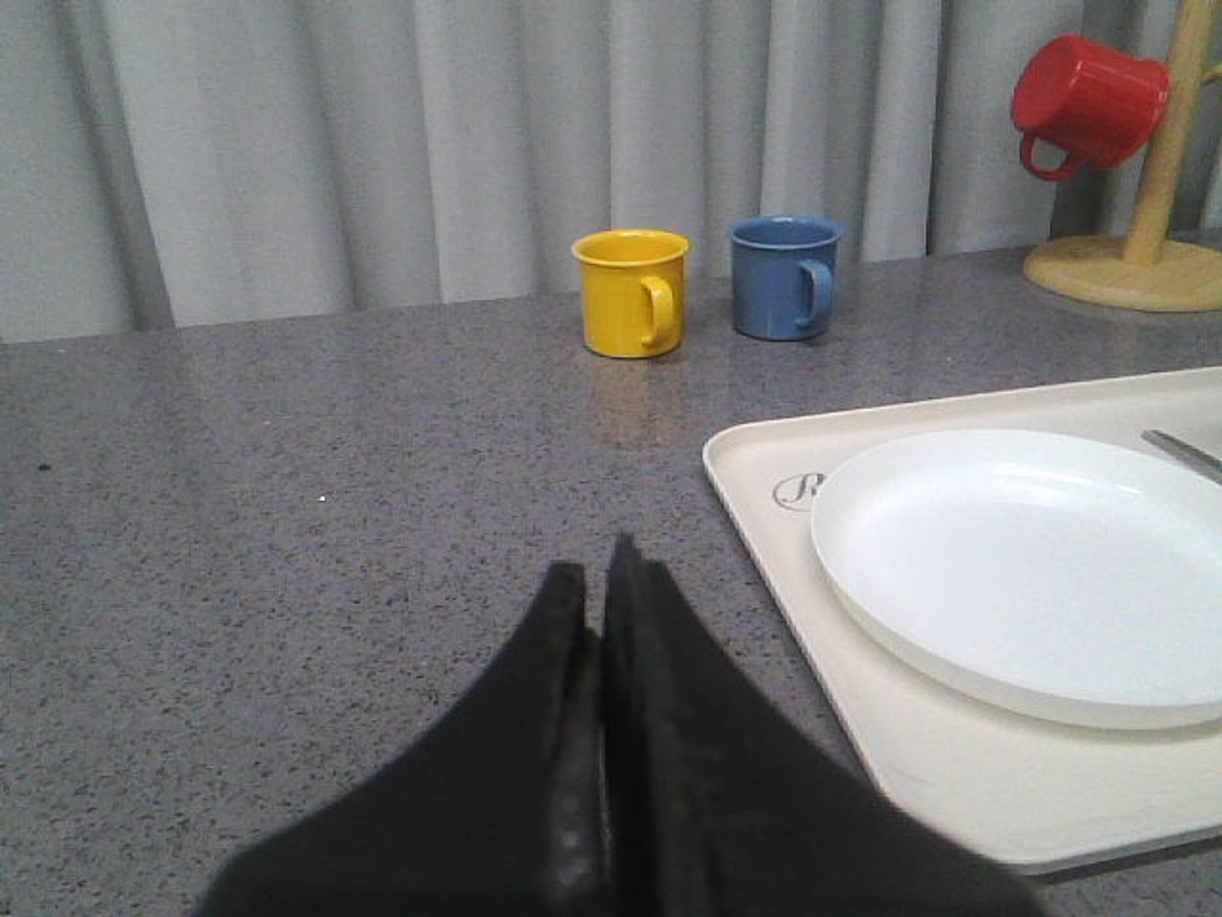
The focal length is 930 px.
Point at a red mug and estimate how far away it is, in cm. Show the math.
Location: (1089, 100)
Edges: (1014, 92), (1148, 135)
Apparent size = √((1148 - 1014)² + (135 - 92)²) = 141 px
True size ≈ 9.4 cm
Depth = focal length · true size / apparent size = 930 · 9.4 / 141 = 62.0 cm
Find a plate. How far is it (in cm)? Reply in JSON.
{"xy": [1037, 572], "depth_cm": 38.4}
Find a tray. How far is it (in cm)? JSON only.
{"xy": [1037, 793], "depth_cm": 28.9}
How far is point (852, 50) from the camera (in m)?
0.717
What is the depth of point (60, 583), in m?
0.413
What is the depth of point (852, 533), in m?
0.409
